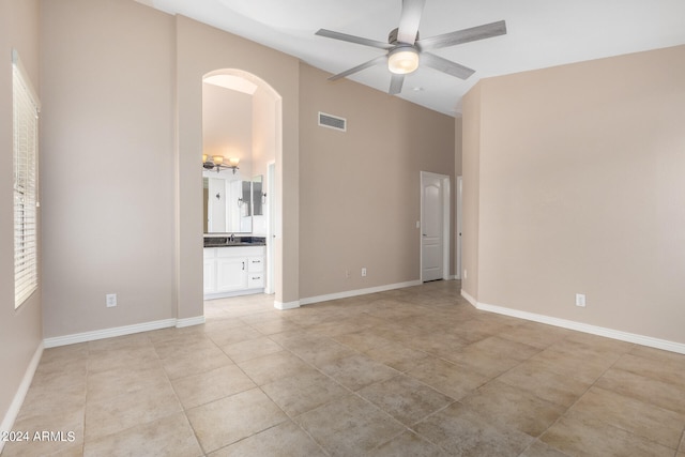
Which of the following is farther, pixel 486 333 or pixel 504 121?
pixel 504 121

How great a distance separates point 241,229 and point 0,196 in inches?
156

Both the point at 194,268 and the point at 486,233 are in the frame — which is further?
the point at 486,233

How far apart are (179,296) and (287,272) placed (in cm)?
131

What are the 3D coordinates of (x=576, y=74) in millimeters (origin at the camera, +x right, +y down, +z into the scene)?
(2633, -1735, 3705)

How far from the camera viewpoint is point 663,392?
2330 mm

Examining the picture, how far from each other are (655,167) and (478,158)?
5.86ft

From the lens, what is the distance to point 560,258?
381 centimetres

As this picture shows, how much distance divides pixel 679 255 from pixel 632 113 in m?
1.47

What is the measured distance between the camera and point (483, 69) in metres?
4.18

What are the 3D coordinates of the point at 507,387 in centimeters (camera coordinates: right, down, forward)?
(118, 114, 234)

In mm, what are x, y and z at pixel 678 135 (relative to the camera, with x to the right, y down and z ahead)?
(3213, -892, 3150)

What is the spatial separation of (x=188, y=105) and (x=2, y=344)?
261cm

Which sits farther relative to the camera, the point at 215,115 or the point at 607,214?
the point at 215,115

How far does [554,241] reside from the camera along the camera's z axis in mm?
3848

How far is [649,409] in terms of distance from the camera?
210 centimetres

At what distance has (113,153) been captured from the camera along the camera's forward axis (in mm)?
3225

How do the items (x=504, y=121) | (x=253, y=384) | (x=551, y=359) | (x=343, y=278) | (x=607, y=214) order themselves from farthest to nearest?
(x=343, y=278), (x=504, y=121), (x=607, y=214), (x=551, y=359), (x=253, y=384)

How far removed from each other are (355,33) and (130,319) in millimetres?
3821

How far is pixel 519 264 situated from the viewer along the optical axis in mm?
4117

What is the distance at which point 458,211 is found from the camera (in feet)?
22.0

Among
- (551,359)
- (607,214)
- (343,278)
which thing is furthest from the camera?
(343,278)

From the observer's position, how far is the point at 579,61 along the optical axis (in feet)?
12.1
